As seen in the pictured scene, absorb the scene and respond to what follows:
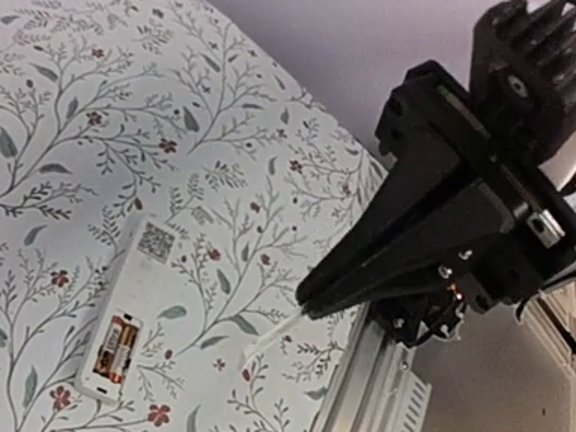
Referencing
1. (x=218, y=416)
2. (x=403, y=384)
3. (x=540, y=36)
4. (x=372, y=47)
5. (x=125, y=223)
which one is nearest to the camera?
(x=540, y=36)

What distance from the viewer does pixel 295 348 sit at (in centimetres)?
45.1

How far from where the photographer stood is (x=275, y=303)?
46.3 centimetres

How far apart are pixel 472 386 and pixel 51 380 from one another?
506mm

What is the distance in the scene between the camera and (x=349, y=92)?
726 millimetres

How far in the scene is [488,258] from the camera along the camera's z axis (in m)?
0.208

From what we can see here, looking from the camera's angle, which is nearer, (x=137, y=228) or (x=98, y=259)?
(x=98, y=259)

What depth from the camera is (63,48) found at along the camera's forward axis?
454mm

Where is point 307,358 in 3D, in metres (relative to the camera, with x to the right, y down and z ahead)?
(0.019, 0.129, 0.454)

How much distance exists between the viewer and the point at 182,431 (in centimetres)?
34.4

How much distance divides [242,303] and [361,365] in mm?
145

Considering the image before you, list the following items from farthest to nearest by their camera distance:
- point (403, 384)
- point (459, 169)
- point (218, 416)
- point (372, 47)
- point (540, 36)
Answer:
point (372, 47), point (403, 384), point (218, 416), point (459, 169), point (540, 36)

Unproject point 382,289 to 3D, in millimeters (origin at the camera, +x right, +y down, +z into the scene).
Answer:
(36, 28, 192)

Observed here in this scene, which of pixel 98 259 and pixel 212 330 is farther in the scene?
pixel 212 330

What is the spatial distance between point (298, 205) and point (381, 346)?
175 millimetres

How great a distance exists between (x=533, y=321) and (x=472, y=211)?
74.2 centimetres

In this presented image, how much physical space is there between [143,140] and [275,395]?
25.8 centimetres

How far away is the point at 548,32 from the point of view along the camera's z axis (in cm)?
12.1

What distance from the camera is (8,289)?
0.314 meters

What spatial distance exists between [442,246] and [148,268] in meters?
0.254

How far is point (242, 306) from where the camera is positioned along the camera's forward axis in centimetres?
43.7

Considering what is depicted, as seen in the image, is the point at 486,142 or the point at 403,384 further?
the point at 403,384

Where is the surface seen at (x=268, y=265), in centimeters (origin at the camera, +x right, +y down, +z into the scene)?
(-1.8, 4.7, 48.1)
